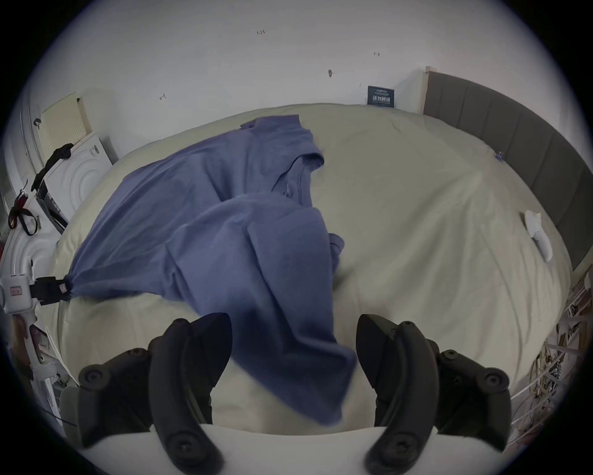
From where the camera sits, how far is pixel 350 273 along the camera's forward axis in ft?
0.50

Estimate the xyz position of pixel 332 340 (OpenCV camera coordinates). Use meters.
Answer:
(0.034, 0.096, 0.145)

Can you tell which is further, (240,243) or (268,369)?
(240,243)

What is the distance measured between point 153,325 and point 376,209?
0.29m

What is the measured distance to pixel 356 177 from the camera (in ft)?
0.81

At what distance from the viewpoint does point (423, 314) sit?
0.393 feet

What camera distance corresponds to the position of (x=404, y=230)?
179 mm

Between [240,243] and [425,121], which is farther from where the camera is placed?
[425,121]

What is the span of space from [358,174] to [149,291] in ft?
1.06

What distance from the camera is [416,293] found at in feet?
0.44

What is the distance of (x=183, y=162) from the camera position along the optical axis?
316 millimetres

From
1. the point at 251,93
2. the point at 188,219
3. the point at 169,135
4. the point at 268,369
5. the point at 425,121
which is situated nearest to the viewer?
the point at 268,369

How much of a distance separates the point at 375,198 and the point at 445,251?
4.45 inches

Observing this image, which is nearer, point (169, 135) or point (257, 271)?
point (257, 271)

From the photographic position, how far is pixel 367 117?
0.49 meters

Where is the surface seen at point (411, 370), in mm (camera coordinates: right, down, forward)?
(55, 63, 56)

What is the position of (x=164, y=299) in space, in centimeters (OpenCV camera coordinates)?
(-14.0, 6.5, 14.3)

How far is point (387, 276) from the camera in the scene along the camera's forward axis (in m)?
0.15

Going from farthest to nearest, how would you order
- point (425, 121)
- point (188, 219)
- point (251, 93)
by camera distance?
point (251, 93)
point (425, 121)
point (188, 219)

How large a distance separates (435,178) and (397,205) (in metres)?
0.14

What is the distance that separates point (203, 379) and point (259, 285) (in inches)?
3.93

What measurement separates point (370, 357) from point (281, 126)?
0.48 m

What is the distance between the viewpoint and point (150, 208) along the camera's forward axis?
22.9 cm
